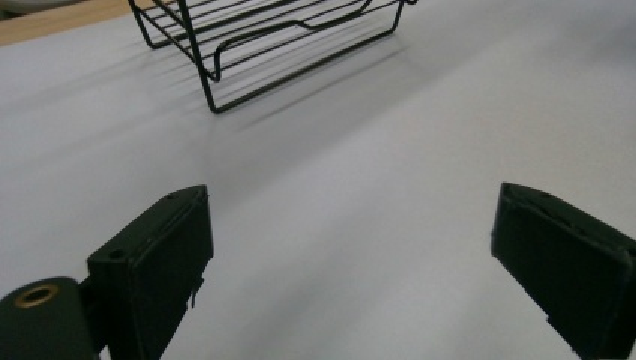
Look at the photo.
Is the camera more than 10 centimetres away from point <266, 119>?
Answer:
Yes.
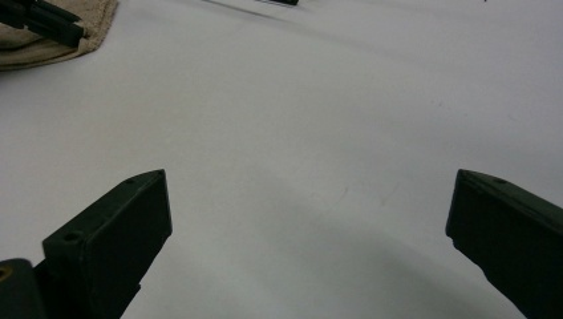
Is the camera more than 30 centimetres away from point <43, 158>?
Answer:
No.
